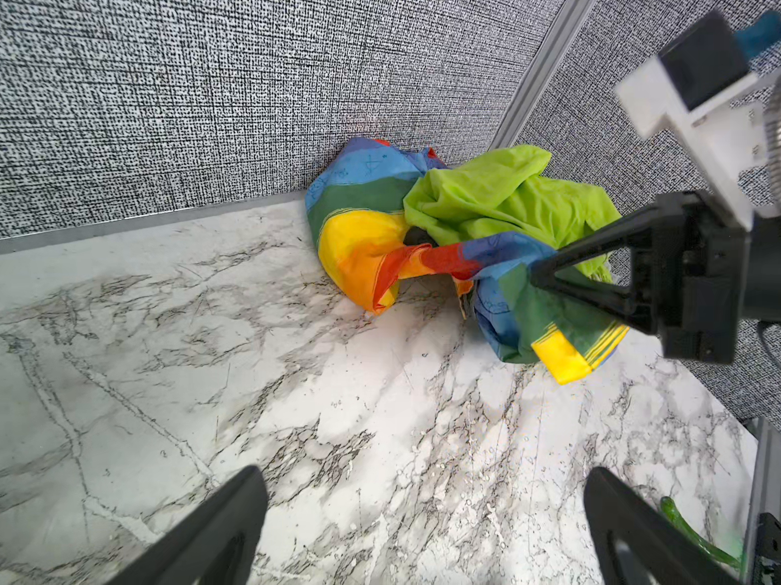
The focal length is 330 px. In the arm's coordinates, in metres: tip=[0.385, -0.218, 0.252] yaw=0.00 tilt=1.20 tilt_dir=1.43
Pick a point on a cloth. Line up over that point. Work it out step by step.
Cloth: pixel (359, 201)
Where the gripper would land: (314, 559)
Gap right in the picture ≈ -0.019 m (measured parallel to the ground, though from here the point appears right of the landing spot)
Gap up in the picture ≈ 0.357 m
Picture right, in the arm's axes = (cos(yaw), sin(yaw)) = (cos(0.00), sin(0.00)) = (1.000, 0.000)
Picture up, in the arm's axes = (-sin(yaw), cos(yaw)) = (0.000, 1.000)
Move = gap right * picture right + gap up * picture up = -0.019 * (1.000, 0.000) + 0.357 * (0.000, 1.000) = (-0.019, 0.357) m
Goal = tip + move = (0.385, -0.218) + (-0.019, 0.357) = (0.366, 0.139) m
Length of the move = sqrt((-0.019)^2 + 0.357^2) = 0.358 m
Lined up to begin with (within 0.02 m)? 0.358 >= 0.02, so no
